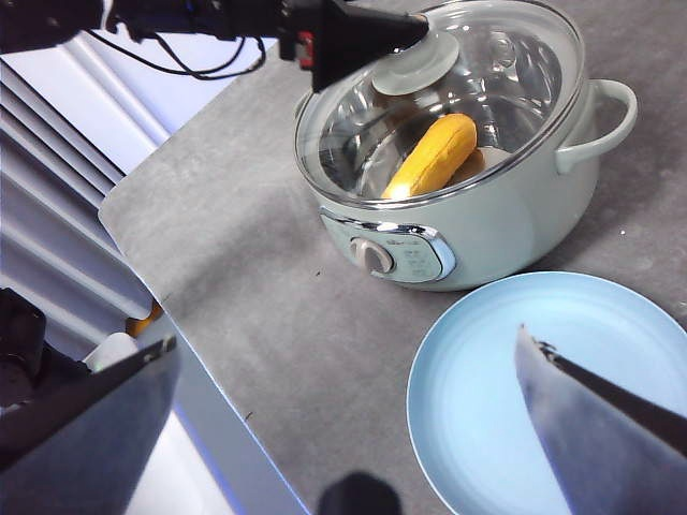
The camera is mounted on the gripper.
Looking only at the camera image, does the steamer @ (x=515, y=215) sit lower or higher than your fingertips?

Higher.

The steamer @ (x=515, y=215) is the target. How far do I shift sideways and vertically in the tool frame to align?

4.7 inches right / 1.0 inches down.

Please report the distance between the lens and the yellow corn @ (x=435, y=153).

17.0 inches.

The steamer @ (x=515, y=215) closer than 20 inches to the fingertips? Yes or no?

Yes.

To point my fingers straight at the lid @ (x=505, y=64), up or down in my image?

Up.

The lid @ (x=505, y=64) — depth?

17.5 inches.

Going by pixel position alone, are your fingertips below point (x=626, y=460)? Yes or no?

No.

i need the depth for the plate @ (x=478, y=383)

14.8 inches.

